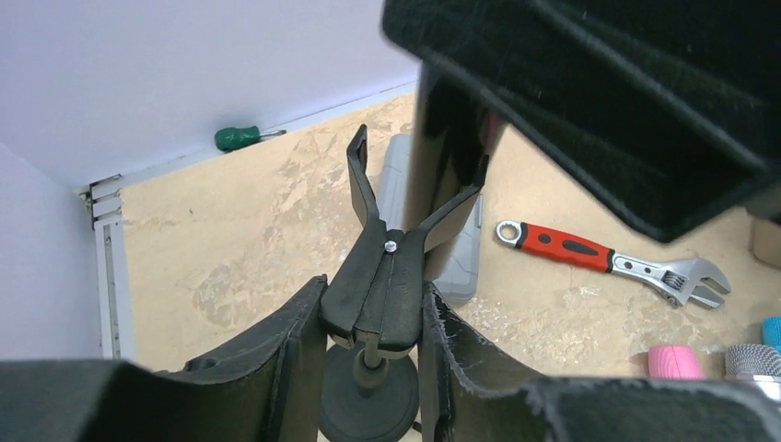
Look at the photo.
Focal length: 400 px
If I tell someone standing where the camera is to look left of the red-handled wrench @ (589,253) to find the forked clip @ (383,276), is that correct advice? Answer: yes
Towing the forked clip @ (383,276) and the red-handled wrench @ (589,253) away from the lens together, is the red-handled wrench @ (589,253) the trailing one? Answer: no
Poking the red-handled wrench @ (589,253) so it drifts toward the forked clip @ (383,276): right or left side, as the camera sees it? Answer: right
Stretching a string straight from the camera to each, which of the forked clip @ (383,276) or the red-handled wrench @ (589,253) needs less string? Answer: the forked clip
